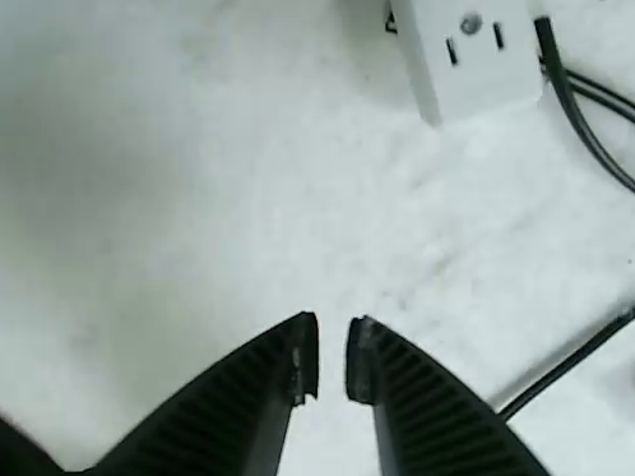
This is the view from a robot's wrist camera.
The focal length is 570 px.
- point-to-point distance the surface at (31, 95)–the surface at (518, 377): 0.187 metres
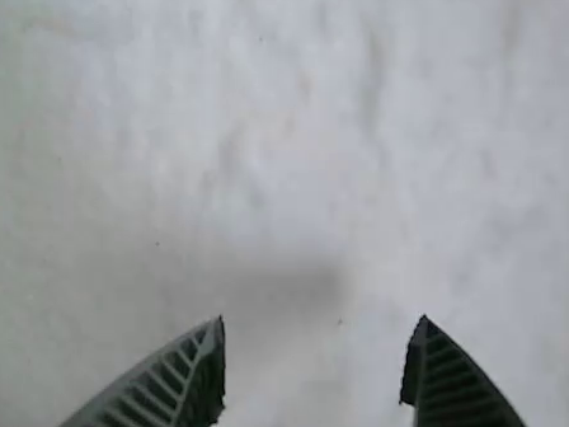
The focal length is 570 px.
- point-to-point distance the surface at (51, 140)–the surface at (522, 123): 0.125 metres
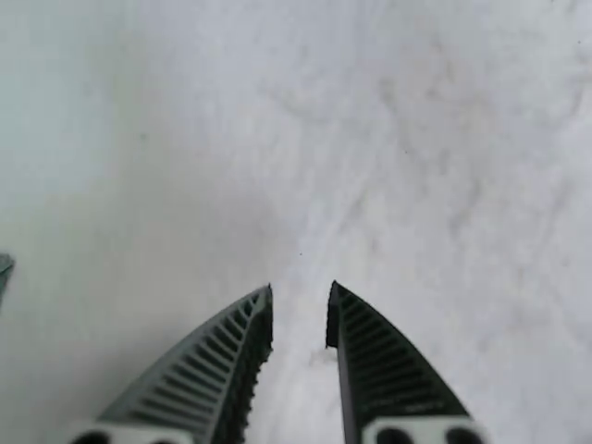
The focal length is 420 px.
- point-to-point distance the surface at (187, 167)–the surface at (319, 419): 0.118 metres
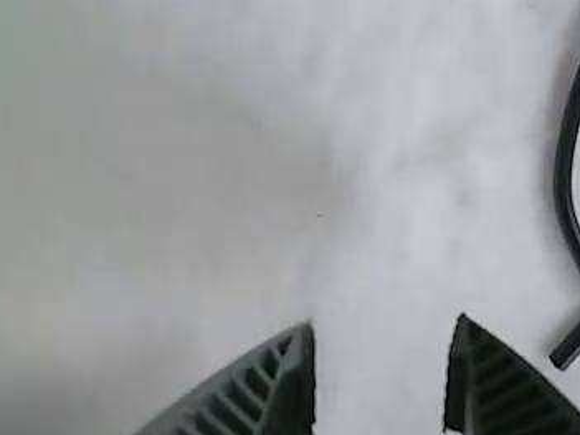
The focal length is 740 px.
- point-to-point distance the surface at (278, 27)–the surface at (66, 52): 0.046 metres
